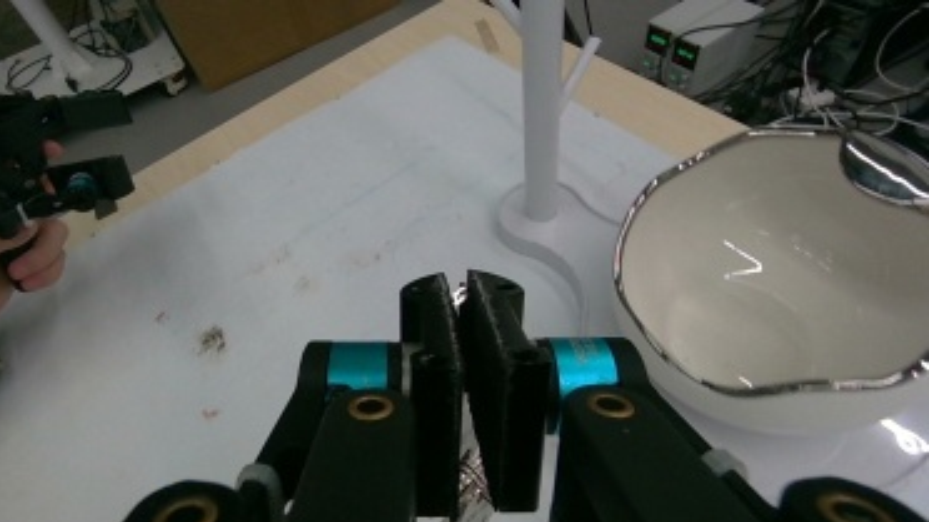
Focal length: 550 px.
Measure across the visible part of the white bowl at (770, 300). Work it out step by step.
True size ≈ 13.5 cm
Edge pixels: (770, 126), (770, 430)
Size in pixels = 430 − 126 = 304 px
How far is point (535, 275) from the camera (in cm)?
35.2
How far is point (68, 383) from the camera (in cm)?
37.8
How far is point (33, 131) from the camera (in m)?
0.351
